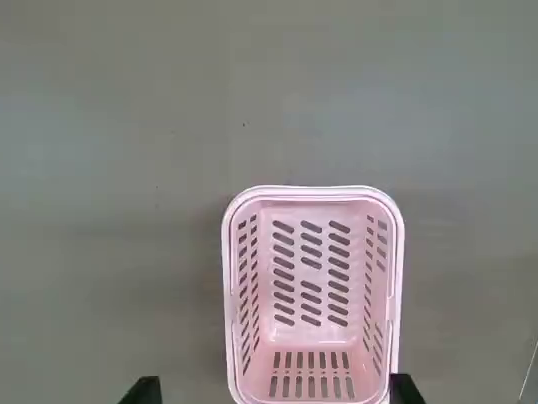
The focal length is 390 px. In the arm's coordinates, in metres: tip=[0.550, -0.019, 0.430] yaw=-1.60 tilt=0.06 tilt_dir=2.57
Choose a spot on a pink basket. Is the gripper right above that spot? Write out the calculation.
Pink basket: pixel (313, 255)
Going straight down, the gripper lands at: (304, 231)
Gap right in the image ≈ 0.013 m
Gap up in the image ≈ -0.037 m
Image right, in the arm's axes = (cos(yaw), sin(yaw)) = (cos(-1.60), sin(-1.60)) = (-0.029, -1.000)
Image up, in the arm's axes = (-sin(yaw), cos(yaw)) = (1.000, -0.029)
Move = gap right × image right + gap up × image up = 0.013 × (-0.029, -1.000) + (-0.037) × (1.000, -0.029) = (-0.037, -0.012) m
Goal = tip + move = (0.550, -0.019) + (-0.037, -0.012) = (0.513, -0.031) m
Distance to move = √((-0.037)² + (-0.012)²) = 0.039 m
Lined up (within 0.02 m)? 0.039 ≥ 0.02, so no
